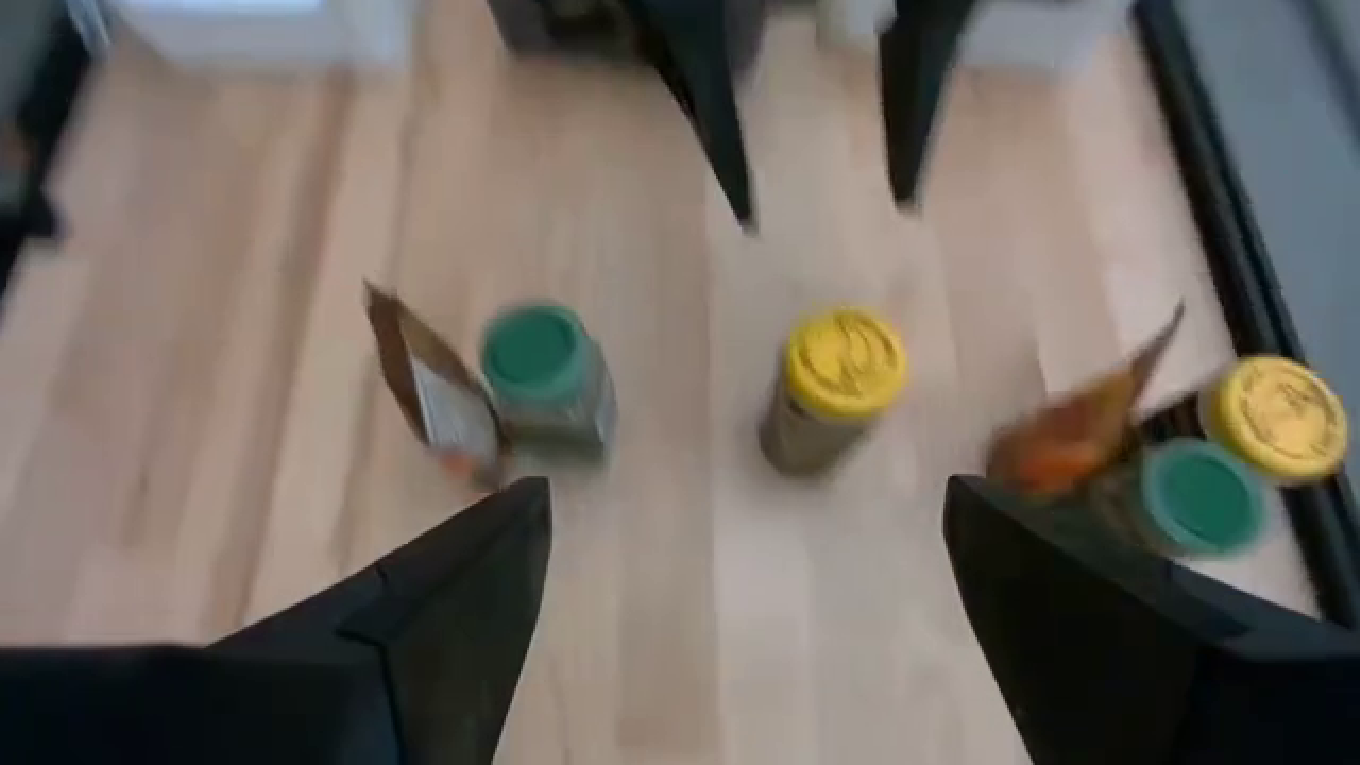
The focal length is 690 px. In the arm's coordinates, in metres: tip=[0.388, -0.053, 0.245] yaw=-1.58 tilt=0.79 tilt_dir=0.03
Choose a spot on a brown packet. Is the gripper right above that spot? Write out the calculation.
Brown packet: at (436, 389)
Going straight down, the gripper lands at: (725, 635)
Offset right in the image: about -0.118 m
Offset up in the image: about 0.088 m
Image right, in the arm's axes = (cos(yaw), sin(yaw)) = (cos(-1.58), sin(-1.58)) = (-0.009, -1.000)
Image up, in the arm's axes = (-sin(yaw), cos(yaw)) = (1.000, -0.009)
Move = offset right * image right + offset up * image up = -0.118 * (-0.009, -1.000) + 0.088 * (1.000, -0.009) = (0.089, 0.117) m
Goal = tip + move = (0.388, -0.053) + (0.089, 0.117) = (0.477, 0.064) m
Length of the move = sqrt(0.089^2 + 0.117^2) = 0.147 m
Lined up (within 0.02 m)? 0.147 >= 0.02, so no
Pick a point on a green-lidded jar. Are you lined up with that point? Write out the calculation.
Green-lidded jar: at (545, 370)
Going straight down, the gripper lands at: (725, 635)
Offset right in the image: about -0.071 m
Offset up in the image: about 0.090 m
Image right, in the arm's axes = (cos(yaw), sin(yaw)) = (cos(-1.58), sin(-1.58)) = (-0.009, -1.000)
Image up, in the arm's axes = (-sin(yaw), cos(yaw)) = (1.000, -0.009)
Move = offset right * image right + offset up * image up = -0.071 * (-0.009, -1.000) + 0.090 * (1.000, -0.009) = (0.091, 0.070) m
Goal = tip + move = (0.388, -0.053) + (0.091, 0.070) = (0.479, 0.017) m
Length of the move = sqrt(0.091^2 + 0.070^2) = 0.115 m
Lined up (within 0.02 m)? 0.115 >= 0.02, so no
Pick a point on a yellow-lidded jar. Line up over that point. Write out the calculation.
Yellow-lidded jar: at (842, 360)
Going straight down, the gripper lands at: (725, 635)
Offset right in the image: about 0.046 m
Offset up in the image: about 0.093 m
Image right, in the arm's axes = (cos(yaw), sin(yaw)) = (cos(-1.58), sin(-1.58)) = (-0.009, -1.000)
Image up, in the arm's axes = (-sin(yaw), cos(yaw)) = (1.000, -0.009)
Move = offset right * image right + offset up * image up = 0.046 * (-0.009, -1.000) + 0.093 * (1.000, -0.009) = (0.093, -0.047) m
Goal = tip + move = (0.388, -0.053) + (0.093, -0.047) = (0.481, -0.100) m
Length of the move = sqrt(0.093^2 + (-0.047)^2) = 0.104 m
Lined up before moving (within 0.02 m)? 0.104 >= 0.02, so no
